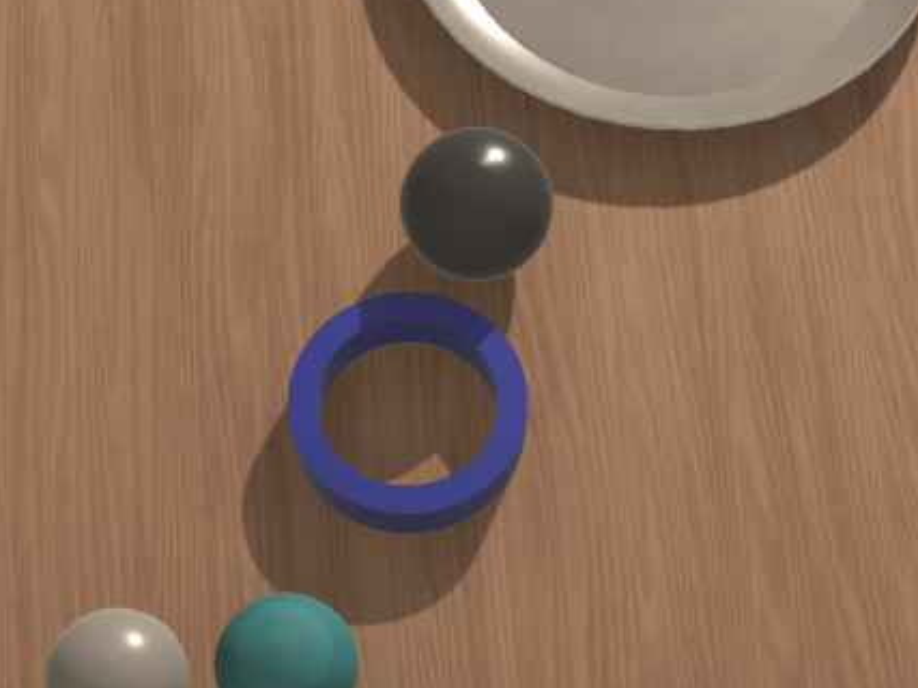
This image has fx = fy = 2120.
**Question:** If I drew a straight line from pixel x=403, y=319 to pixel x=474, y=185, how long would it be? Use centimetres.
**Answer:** 6.6

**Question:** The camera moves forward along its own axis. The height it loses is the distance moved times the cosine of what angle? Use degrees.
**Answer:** 24

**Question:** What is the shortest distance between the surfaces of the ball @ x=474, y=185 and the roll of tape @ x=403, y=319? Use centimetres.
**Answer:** 1.0

